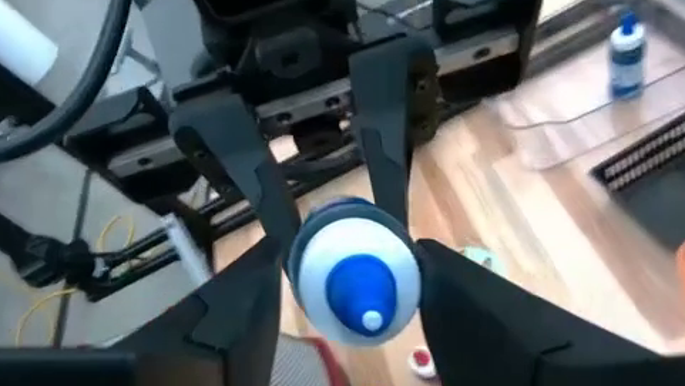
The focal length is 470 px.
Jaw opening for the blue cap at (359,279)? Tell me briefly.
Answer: Around 1.4 cm across.
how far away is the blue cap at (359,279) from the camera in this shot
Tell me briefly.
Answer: Maybe 9.6 cm.
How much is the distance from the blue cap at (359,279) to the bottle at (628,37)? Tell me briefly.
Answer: Best guess: 60.2 cm.
